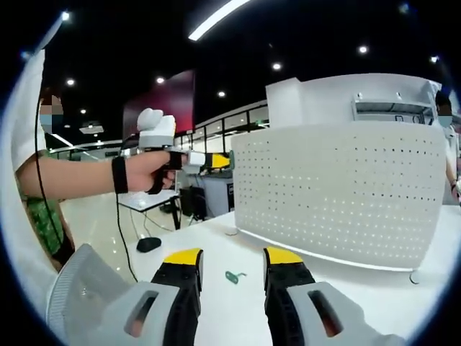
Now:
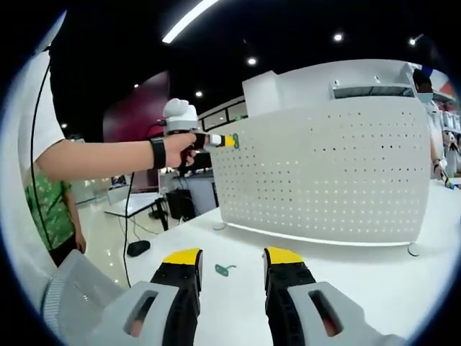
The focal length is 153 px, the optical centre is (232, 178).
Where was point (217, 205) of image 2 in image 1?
[229, 209]
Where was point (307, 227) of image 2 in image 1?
[319, 243]
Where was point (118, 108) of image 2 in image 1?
[140, 101]
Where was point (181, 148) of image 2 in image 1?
moved
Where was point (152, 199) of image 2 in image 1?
[167, 196]
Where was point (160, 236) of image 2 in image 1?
[171, 235]
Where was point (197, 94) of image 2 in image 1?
[219, 94]
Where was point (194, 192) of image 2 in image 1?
[209, 192]
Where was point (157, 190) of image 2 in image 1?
[173, 187]
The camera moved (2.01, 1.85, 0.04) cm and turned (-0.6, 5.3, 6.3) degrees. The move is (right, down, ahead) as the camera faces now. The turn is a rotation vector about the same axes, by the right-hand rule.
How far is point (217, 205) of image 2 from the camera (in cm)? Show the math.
In image 1: (229, 209)
Lens distortion: small
Corrected for the turn = (229, 209) rotated by (0.6, -5.3, -6.3) degrees = (218, 208)
Disparity in y = 208 - 205 = 3 px, too small to triangulate
Estimated depth: about 244.4 cm
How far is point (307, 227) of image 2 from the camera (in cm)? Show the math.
In image 1: (319, 243)
Lens distortion: too large to triangulate
Estimated depth: about 37.9 cm
